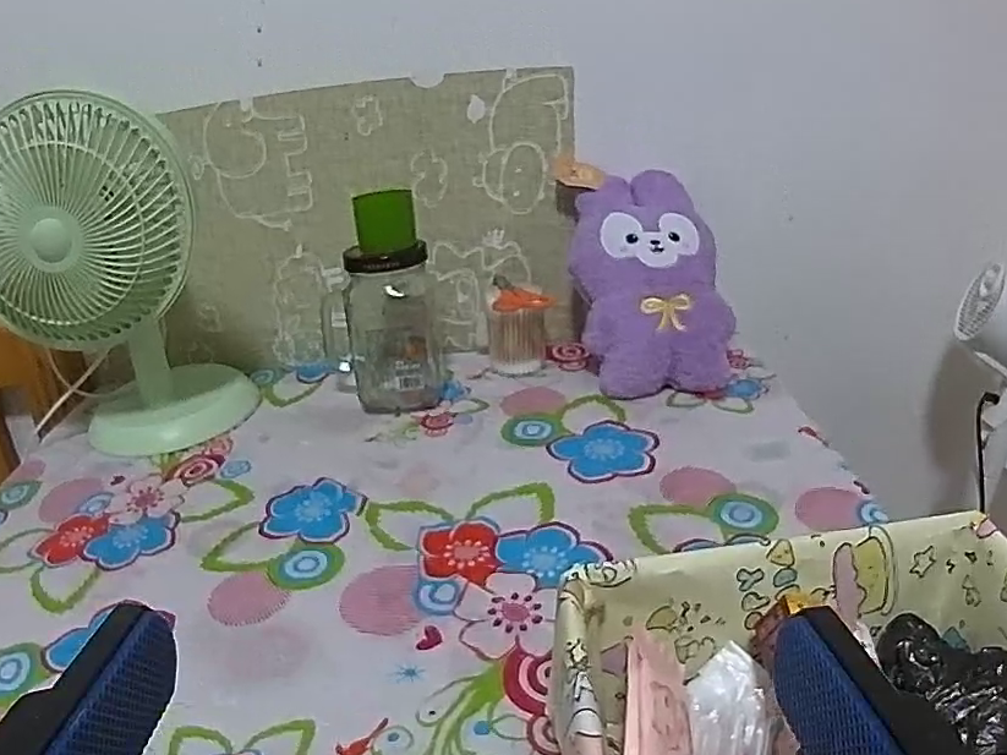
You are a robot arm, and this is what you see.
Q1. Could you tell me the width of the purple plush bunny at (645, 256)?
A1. 11.8 centimeters

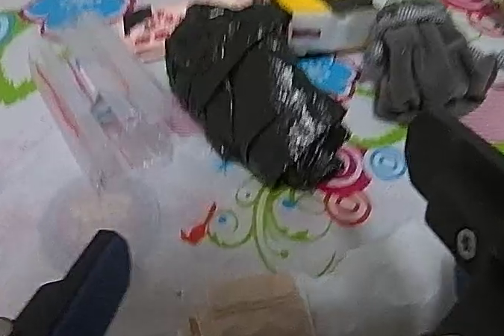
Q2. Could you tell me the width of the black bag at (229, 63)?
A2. 4.3 centimeters

